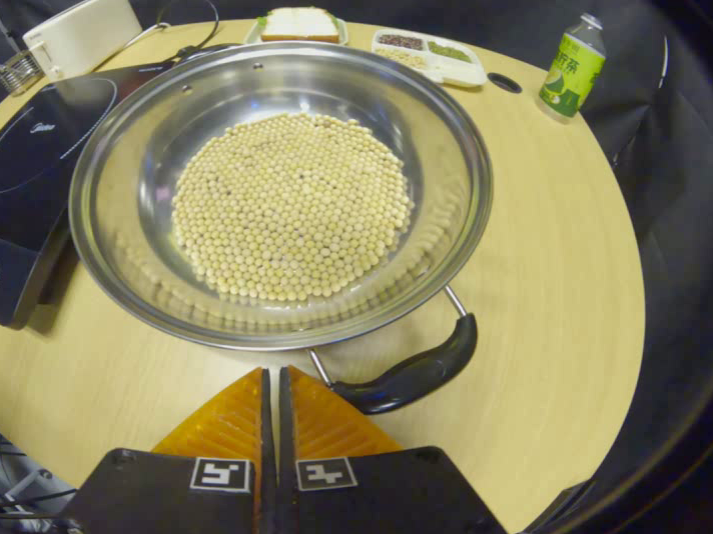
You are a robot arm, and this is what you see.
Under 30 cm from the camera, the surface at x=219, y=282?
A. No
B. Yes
B.
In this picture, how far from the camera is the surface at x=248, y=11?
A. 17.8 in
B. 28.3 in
A.
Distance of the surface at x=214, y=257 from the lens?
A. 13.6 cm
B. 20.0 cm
B.
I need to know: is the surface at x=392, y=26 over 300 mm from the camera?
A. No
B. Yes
B.
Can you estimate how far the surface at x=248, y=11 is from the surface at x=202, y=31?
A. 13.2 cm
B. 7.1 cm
A.
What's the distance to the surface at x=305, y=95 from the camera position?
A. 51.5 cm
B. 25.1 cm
B.
